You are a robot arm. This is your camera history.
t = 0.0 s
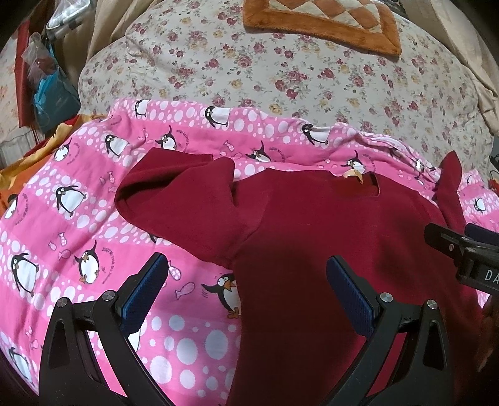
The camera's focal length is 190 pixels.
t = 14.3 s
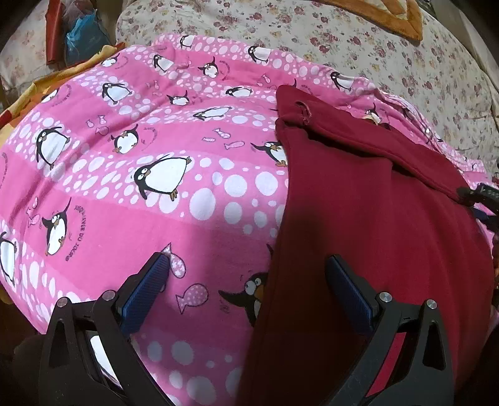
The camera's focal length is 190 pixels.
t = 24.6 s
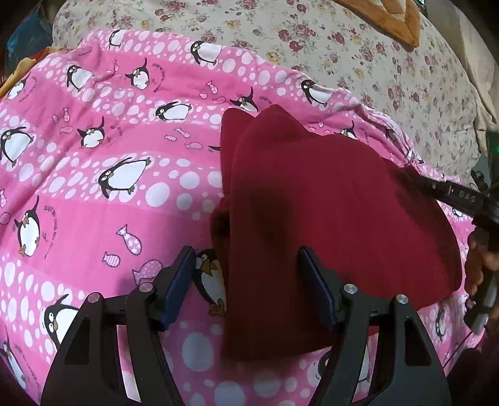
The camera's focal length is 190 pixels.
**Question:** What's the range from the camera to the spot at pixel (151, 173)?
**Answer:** 5.8 inches

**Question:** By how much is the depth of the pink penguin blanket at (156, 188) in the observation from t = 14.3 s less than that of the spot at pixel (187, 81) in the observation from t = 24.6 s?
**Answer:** 4.3 inches

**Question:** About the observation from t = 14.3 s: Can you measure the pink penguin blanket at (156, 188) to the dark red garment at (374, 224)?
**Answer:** 6.7 inches

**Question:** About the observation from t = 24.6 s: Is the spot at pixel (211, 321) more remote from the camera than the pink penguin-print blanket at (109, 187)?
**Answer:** Nope

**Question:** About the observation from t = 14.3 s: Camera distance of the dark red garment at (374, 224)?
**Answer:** 4.9 inches

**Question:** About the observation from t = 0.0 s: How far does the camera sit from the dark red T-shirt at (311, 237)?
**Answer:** 7.4 inches

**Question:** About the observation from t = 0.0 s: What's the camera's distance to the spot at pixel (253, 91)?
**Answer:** 13.5 inches

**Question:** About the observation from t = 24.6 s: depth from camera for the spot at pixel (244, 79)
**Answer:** 9.8 inches

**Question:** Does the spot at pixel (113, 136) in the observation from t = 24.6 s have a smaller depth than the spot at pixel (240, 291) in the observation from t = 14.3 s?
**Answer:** Nope

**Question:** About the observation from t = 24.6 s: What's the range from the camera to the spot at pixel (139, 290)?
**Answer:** 2.7 inches

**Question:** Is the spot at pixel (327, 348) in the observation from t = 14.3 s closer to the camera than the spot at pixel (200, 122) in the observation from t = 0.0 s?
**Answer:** Yep

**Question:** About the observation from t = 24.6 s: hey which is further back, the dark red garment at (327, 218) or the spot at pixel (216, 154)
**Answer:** The spot at pixel (216, 154)

